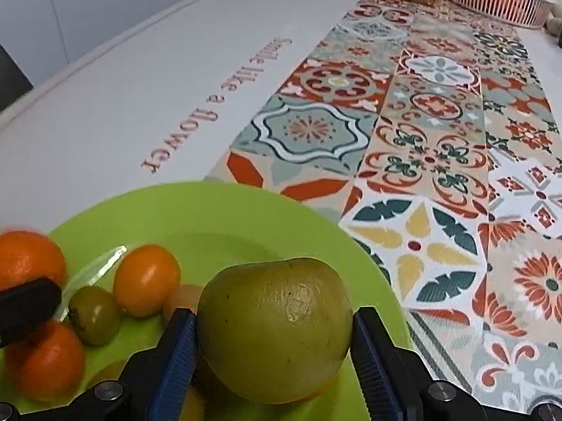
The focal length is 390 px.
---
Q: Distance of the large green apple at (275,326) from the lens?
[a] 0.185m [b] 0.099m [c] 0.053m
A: [b] 0.099m
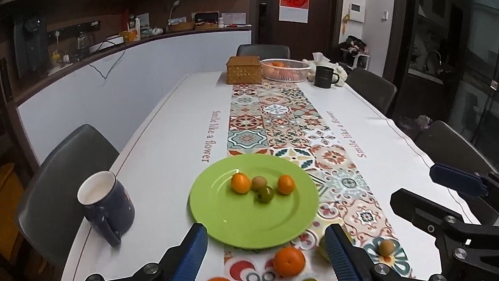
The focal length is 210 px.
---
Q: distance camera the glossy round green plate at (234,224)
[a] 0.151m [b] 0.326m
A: [b] 0.326m
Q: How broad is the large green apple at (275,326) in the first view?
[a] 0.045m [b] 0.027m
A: [a] 0.045m
